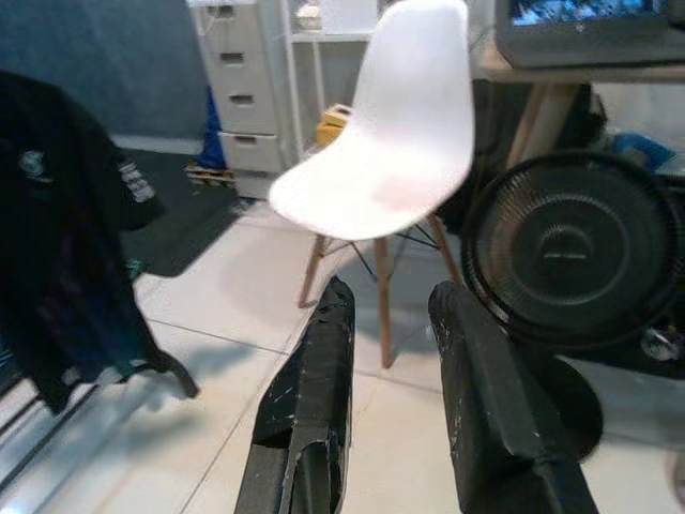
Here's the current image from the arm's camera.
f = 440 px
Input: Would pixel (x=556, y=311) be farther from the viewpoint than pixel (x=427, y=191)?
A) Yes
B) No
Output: B
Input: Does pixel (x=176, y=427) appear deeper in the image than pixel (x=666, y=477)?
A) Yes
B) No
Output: A
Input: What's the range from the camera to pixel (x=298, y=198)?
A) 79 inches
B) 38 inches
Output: B
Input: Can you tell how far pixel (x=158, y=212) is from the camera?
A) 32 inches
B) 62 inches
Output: A
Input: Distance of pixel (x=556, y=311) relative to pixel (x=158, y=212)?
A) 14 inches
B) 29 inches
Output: B
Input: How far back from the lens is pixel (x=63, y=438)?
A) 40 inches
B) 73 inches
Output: A
